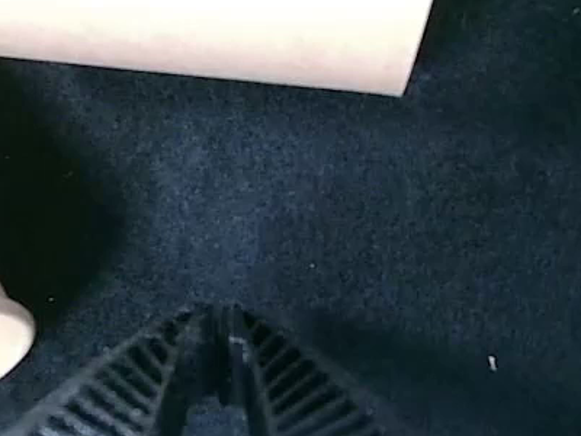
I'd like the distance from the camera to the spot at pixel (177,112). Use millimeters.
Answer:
About 177 millimeters.
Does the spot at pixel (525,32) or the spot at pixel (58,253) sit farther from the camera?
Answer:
The spot at pixel (58,253).
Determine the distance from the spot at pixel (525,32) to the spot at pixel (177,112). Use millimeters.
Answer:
About 88 millimeters.
